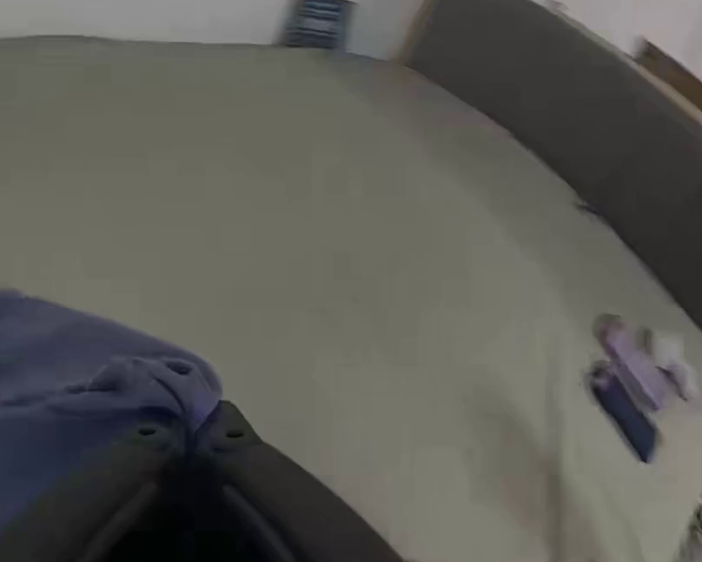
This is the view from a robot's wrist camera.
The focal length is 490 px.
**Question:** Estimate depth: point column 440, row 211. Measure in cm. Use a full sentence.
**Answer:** Point column 440, row 211 has a depth from the camera of 73.3 cm.

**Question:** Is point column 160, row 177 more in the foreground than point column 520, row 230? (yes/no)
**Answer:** Yes

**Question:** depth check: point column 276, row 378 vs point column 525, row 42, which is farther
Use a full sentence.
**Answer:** For point column 276, row 378 versus point column 525, row 42, the deeper object is point column 525, row 42.

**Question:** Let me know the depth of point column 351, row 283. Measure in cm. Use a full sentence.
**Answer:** From the viewpoint of this photo, point column 351, row 283 is 54.5 cm away.

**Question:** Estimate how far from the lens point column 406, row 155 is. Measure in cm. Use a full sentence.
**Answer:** By my estimate, point column 406, row 155 is 81.3 cm from the camera.

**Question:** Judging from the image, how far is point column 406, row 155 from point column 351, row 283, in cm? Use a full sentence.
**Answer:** Point column 406, row 155 and point column 351, row 283 sit about 35.2 cm from each other.

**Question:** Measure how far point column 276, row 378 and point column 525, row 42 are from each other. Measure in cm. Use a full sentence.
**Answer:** Taking depth into account, point column 276, row 378 and point column 525, row 42 are 92.8 cm apart.

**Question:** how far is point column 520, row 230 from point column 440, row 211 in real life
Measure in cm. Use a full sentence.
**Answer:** The segment joining point column 440, row 211 and point column 520, row 230 has a length of 15.9 cm.

